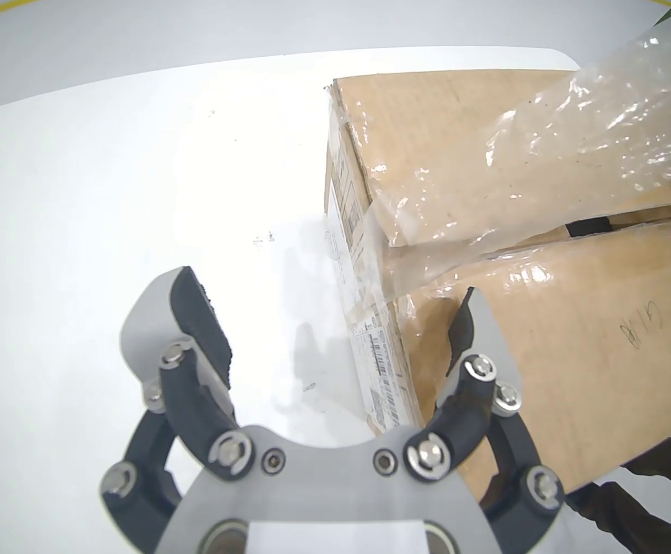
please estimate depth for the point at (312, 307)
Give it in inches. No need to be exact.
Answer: around 11in
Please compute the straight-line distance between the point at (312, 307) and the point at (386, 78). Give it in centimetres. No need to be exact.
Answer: around 21cm
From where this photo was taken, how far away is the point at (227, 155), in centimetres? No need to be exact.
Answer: around 32cm
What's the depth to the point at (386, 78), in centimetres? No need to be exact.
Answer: around 16cm
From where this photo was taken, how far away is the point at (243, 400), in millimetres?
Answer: around 258mm
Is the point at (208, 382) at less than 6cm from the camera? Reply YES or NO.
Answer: NO
